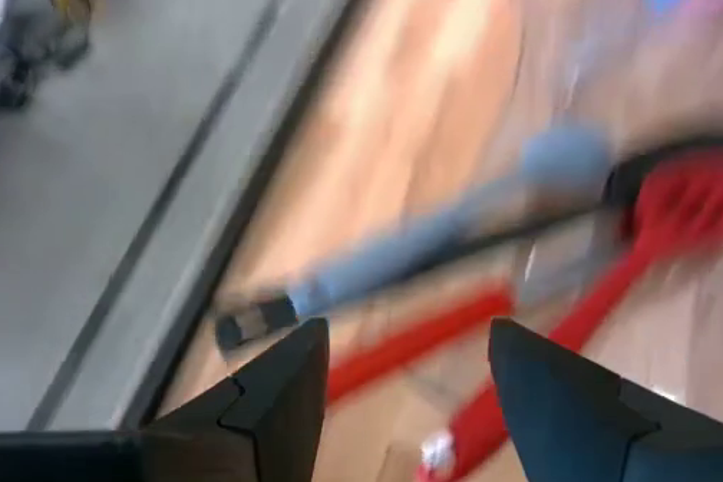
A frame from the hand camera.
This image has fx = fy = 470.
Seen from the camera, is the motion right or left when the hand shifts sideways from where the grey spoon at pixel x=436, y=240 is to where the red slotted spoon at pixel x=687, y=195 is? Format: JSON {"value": "right"}
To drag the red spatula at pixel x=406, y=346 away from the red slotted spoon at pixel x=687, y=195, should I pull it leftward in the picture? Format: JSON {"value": "yes"}
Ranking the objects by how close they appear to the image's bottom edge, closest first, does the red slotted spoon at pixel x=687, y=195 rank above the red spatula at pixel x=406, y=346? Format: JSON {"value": "no"}
